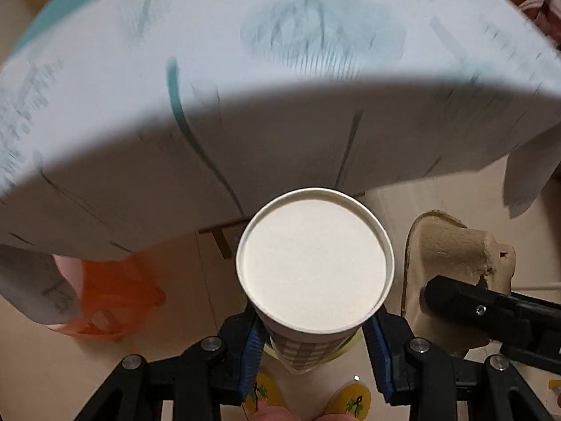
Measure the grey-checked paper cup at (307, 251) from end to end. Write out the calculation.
Real size ≈ 5.3 cm
Edges: (276, 198), (354, 333)
Size in pixels = sqrt((354 - 276)^2 + (333 - 198)^2) = 156 px
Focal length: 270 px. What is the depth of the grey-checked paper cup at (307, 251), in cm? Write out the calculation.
Distance = focal length * real size / size in pixels = 270 * 5.3 / 156 = 9.2 cm
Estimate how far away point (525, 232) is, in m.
0.846
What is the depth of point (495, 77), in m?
0.131
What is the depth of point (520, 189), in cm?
31.6
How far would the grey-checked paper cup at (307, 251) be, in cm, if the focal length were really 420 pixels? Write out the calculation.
Distance = focal length * real size / size in pixels = 420 * 5.3 / 156 = 14.3 cm
